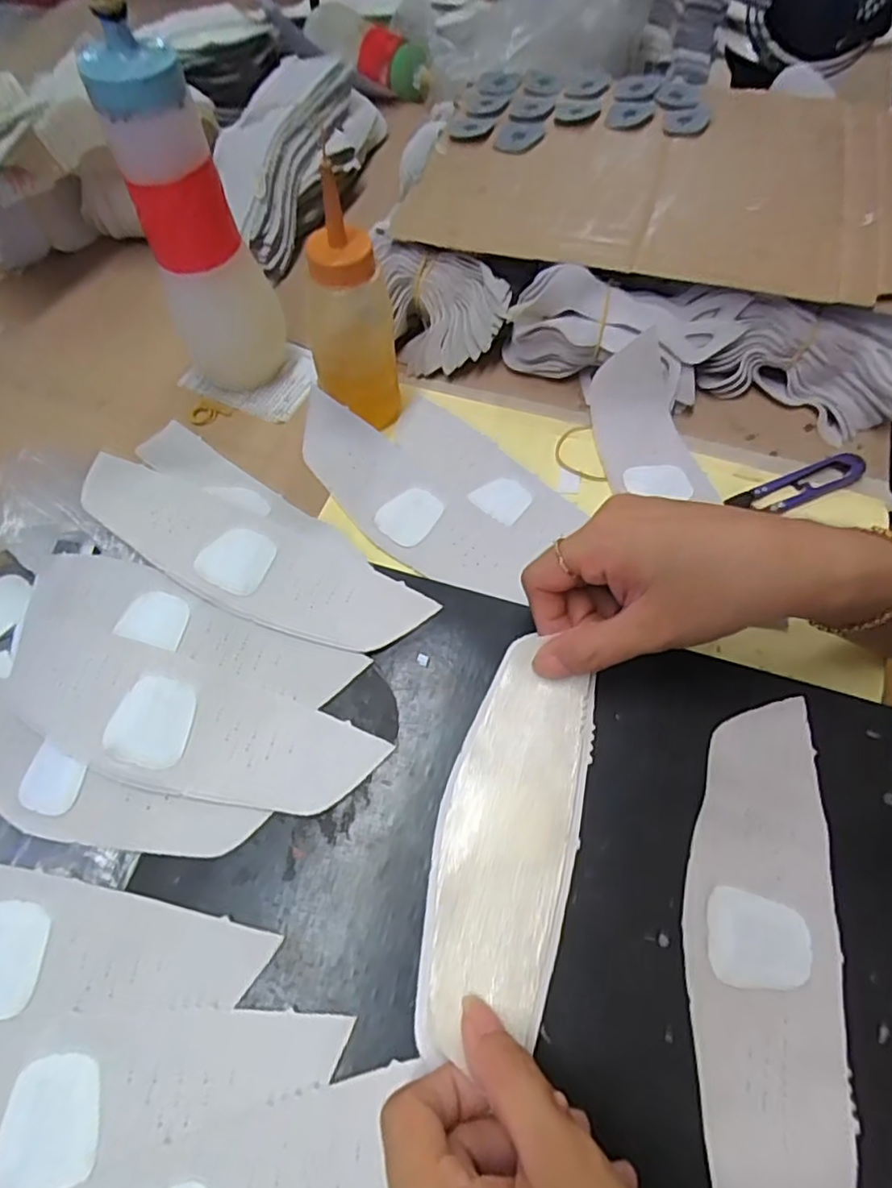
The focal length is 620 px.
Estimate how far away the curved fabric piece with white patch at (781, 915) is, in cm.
24.1
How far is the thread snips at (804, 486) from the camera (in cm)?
37.1
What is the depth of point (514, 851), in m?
0.255
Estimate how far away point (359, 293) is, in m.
0.334
